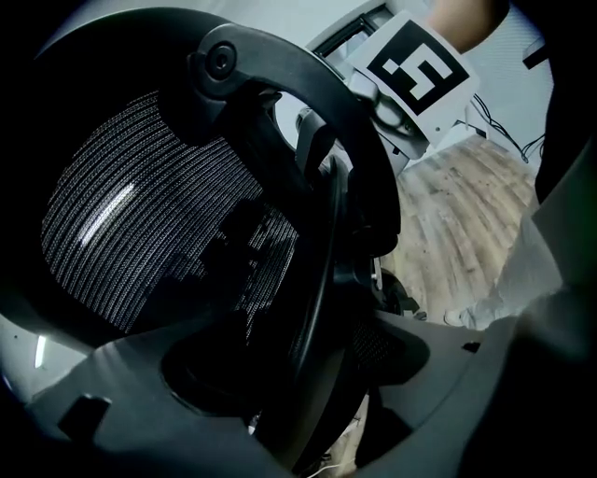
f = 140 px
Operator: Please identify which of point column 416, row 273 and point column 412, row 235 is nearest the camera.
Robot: Point column 416, row 273
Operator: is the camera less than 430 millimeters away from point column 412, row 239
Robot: No
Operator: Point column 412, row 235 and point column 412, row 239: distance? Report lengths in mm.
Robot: 39 millimeters
